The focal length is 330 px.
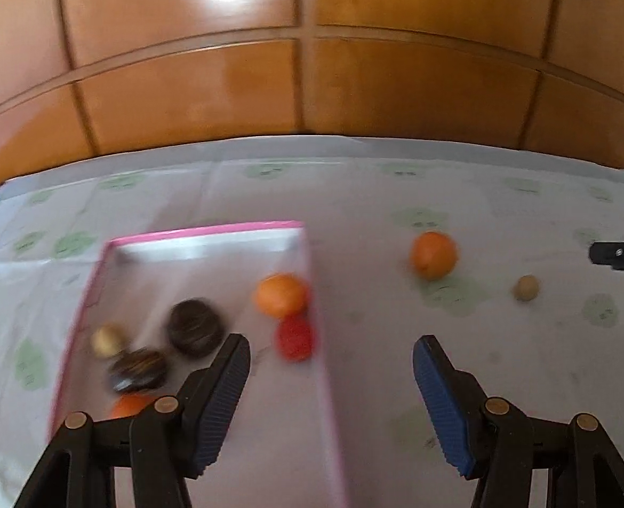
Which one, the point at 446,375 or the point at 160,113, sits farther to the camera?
the point at 160,113

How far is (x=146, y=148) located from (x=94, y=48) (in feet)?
0.68

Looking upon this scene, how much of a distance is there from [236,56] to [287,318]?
14.96 inches

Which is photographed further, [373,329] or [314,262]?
[314,262]

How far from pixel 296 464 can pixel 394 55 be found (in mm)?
490

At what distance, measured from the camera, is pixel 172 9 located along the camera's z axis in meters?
0.33

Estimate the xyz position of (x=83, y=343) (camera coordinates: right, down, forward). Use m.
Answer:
(-0.181, 0.070, 0.206)

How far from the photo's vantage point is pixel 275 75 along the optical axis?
0.42m

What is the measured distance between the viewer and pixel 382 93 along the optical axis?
1.452 feet

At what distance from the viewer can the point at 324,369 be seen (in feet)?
0.63

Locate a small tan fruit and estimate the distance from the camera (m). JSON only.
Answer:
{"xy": [526, 289], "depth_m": 0.253}

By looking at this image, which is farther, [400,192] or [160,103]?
[160,103]

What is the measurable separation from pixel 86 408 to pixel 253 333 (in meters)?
0.15

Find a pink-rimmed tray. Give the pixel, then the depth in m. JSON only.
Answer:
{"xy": [205, 231], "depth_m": 0.279}

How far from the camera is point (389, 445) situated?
17.9 cm

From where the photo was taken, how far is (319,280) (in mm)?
278

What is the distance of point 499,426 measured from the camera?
0.201 ft

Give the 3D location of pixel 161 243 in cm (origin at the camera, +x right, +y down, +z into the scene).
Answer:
(-13.9, -1.0, 27.9)

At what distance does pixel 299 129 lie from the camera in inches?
19.20
